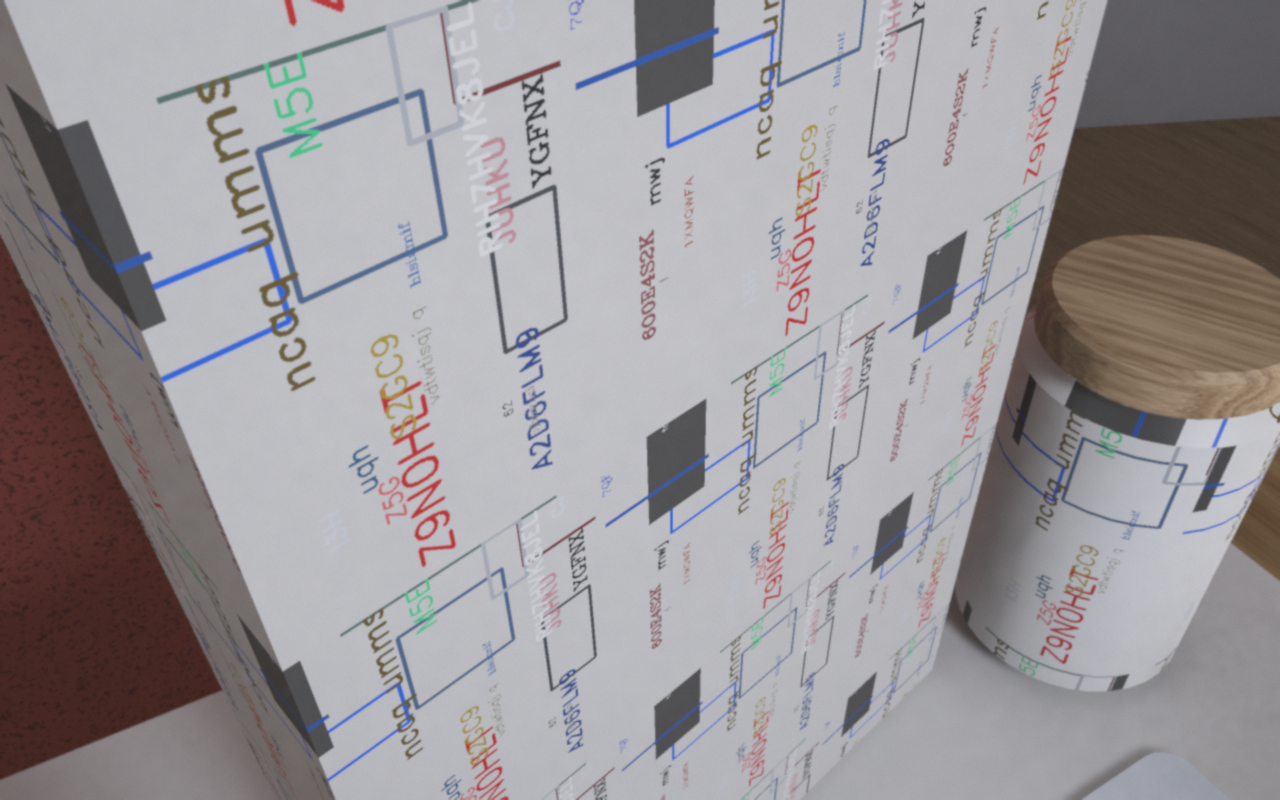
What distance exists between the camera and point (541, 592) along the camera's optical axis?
0.16 meters

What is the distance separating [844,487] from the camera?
22.3 centimetres

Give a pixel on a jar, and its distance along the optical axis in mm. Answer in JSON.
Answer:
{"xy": [1122, 457], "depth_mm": 268}

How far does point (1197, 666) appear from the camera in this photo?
0.34 m

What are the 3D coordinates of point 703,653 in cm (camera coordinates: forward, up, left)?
(21.4, -5.2, -1.3)

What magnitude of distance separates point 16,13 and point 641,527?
11.8cm

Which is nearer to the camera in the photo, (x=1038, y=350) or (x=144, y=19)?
(x=144, y=19)

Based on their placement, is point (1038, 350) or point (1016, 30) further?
point (1038, 350)

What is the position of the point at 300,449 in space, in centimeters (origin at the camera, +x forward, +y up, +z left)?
(11.6, -0.5, 3.8)

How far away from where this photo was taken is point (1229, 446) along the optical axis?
259 millimetres

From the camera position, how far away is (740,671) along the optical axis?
231mm

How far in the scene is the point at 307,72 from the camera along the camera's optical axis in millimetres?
96

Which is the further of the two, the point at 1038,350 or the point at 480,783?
the point at 1038,350

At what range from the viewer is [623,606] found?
0.597 ft

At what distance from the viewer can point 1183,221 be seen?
227.5 cm

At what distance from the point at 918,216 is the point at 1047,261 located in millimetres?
2149

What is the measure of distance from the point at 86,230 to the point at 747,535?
0.445 feet
